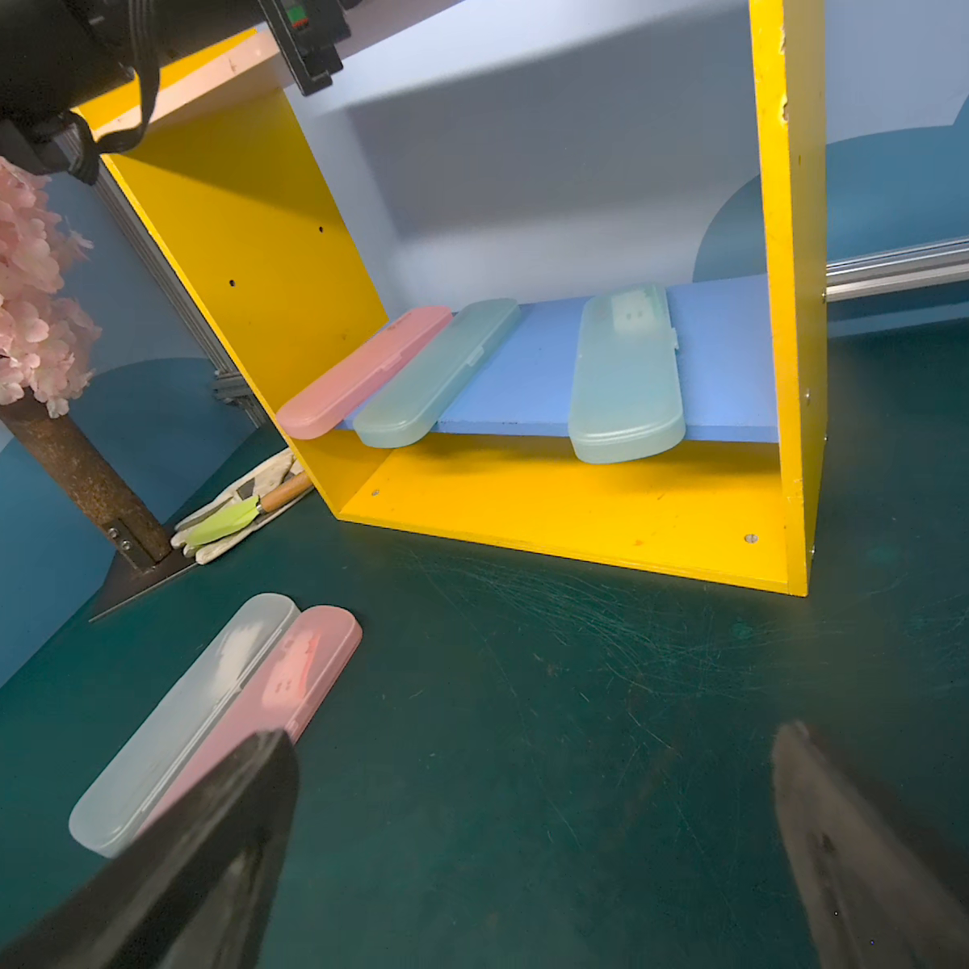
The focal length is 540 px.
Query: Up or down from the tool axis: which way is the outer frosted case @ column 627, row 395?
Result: down
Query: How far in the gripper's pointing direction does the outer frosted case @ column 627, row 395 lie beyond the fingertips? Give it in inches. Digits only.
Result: 11.5
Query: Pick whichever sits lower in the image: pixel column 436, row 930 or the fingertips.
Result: pixel column 436, row 930
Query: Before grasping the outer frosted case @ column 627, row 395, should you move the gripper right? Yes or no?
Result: yes
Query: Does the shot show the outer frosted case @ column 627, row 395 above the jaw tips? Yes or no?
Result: yes
